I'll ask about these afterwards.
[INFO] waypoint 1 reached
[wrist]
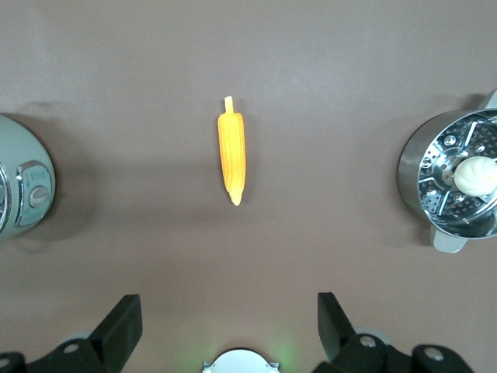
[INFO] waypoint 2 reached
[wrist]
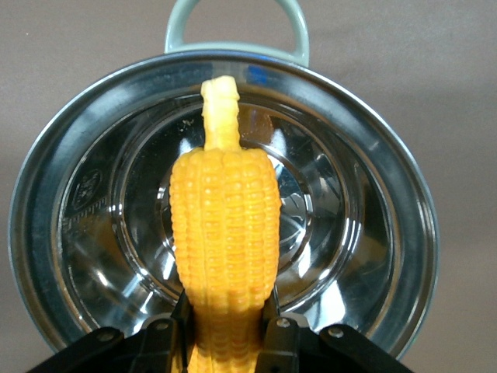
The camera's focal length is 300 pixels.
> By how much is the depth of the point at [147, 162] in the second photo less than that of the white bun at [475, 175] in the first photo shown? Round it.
33 cm
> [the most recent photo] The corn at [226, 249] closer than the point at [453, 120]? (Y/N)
Y
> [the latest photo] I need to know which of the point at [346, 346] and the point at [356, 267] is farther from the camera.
the point at [356, 267]
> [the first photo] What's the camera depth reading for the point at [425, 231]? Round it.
63 cm
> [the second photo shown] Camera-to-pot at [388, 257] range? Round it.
18 cm
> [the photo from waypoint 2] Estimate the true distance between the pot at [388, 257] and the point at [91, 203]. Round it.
20 cm
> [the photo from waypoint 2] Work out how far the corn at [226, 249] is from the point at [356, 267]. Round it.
13 cm
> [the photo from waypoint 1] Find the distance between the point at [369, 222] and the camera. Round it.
63 cm
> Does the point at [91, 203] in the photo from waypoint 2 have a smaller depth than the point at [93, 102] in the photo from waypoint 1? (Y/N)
Y
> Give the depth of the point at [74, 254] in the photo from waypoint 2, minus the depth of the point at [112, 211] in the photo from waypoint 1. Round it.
-43 cm
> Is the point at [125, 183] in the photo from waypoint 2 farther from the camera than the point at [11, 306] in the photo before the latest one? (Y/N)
N
